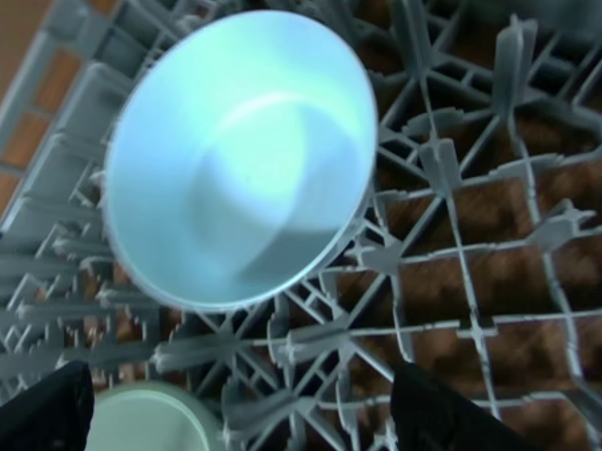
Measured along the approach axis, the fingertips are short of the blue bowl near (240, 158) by 0.139 m.
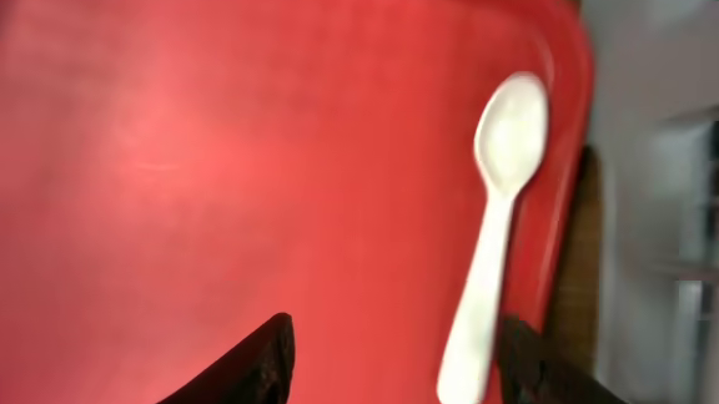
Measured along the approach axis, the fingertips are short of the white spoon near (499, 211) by 0.096 m.
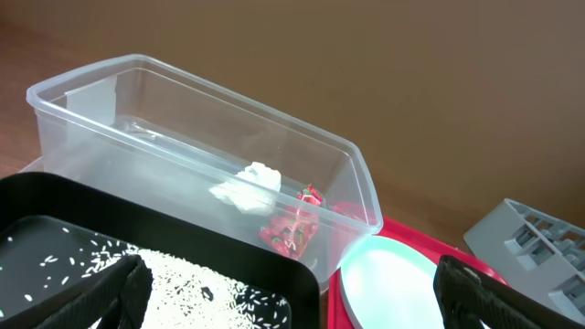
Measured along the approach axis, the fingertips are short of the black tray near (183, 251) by 0.138 m.
